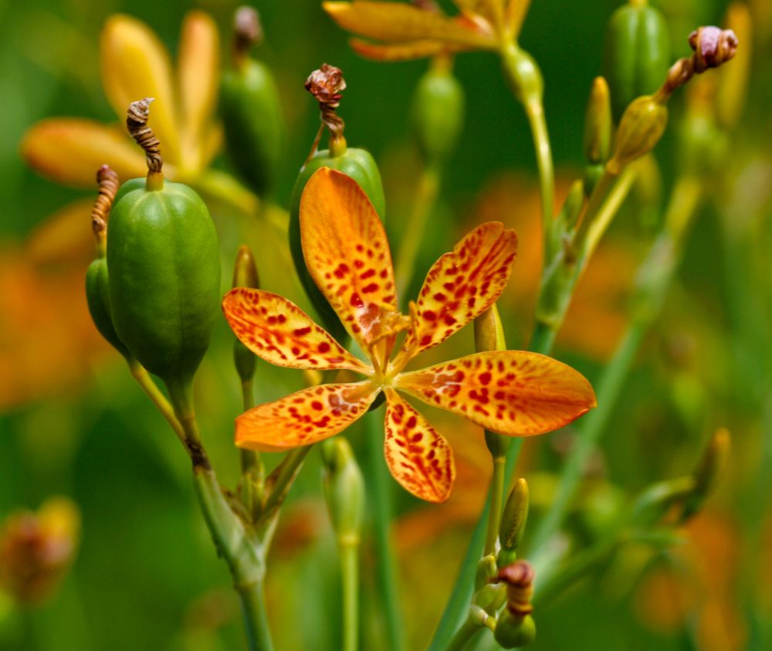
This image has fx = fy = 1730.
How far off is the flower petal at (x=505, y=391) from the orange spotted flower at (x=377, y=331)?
about 2.4 cm

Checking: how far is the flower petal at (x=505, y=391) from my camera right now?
about 21.4 cm

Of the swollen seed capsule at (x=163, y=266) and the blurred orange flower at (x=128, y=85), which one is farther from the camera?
the blurred orange flower

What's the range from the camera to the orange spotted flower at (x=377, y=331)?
about 23.0 cm

